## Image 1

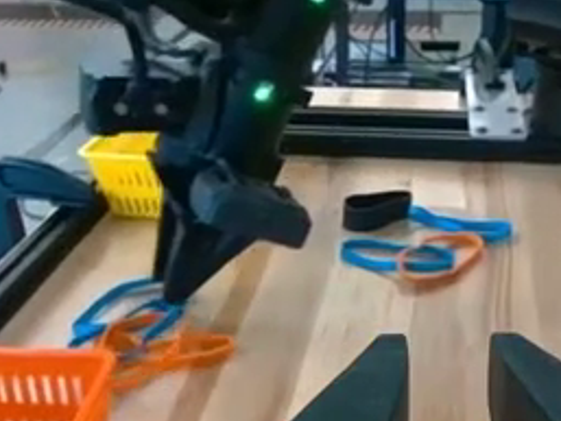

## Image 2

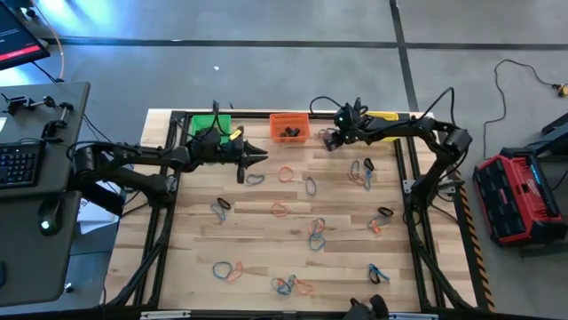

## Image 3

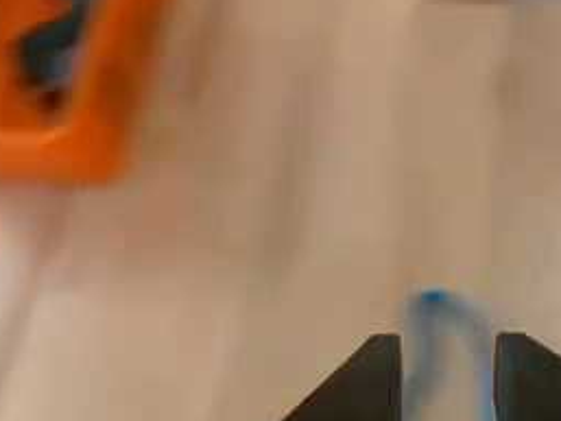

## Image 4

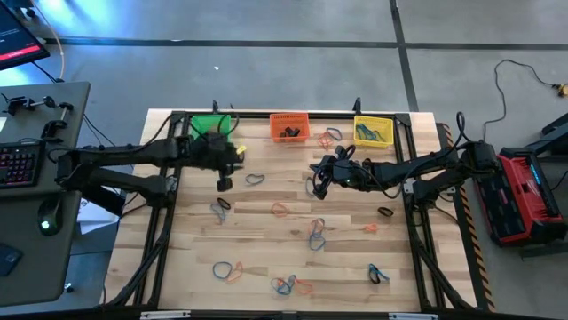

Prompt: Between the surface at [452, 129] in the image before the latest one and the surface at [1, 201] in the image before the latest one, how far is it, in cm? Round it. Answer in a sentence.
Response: I'd say 20 centimeters.

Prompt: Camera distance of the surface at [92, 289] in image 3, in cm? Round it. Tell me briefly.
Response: Close to 31 centimeters.

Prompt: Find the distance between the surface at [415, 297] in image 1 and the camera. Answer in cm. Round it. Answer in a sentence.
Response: The depth is 44 centimeters.

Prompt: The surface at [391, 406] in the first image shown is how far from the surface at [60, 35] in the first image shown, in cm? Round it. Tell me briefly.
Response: Roughly 471 centimeters.

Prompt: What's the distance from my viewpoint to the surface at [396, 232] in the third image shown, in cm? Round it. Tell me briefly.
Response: Maybe 28 centimeters.

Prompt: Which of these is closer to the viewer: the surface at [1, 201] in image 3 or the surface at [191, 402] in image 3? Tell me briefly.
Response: The surface at [191, 402] in image 3.

